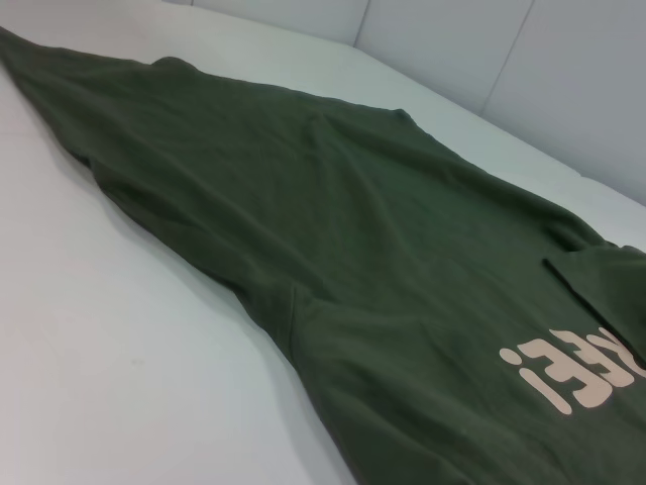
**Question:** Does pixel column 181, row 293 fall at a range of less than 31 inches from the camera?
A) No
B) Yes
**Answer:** B

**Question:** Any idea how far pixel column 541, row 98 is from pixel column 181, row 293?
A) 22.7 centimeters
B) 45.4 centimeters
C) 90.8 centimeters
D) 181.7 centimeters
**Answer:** C

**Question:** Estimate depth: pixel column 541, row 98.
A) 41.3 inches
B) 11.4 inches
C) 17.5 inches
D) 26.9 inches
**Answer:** A

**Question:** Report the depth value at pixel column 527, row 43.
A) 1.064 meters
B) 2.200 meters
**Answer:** A

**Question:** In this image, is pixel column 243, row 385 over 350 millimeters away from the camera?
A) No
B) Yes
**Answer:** A

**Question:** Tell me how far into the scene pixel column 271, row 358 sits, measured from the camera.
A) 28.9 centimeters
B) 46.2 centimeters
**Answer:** A

